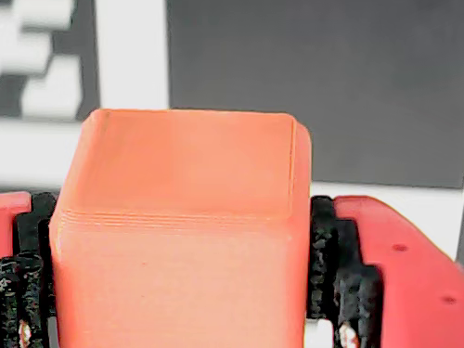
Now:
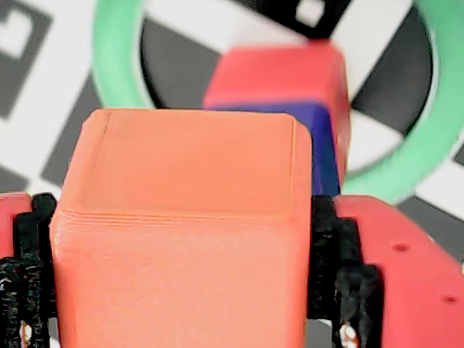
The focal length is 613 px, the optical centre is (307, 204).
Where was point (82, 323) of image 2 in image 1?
moved
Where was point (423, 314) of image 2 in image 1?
moved
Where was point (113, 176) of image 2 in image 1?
moved
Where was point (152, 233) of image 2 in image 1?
moved
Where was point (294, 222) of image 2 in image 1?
moved
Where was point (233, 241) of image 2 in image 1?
moved
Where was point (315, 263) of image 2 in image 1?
moved
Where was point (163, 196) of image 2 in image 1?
moved
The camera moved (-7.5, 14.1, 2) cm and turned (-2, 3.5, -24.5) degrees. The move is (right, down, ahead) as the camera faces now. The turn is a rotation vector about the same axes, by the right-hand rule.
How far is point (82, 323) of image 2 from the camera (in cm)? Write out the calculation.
Match in image 1: it moved, so can't triangulate
Depth ≈ 10.7 cm
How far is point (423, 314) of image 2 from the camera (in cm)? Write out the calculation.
Match in image 1: it moved, so can't triangulate
Depth ≈ 8.7 cm
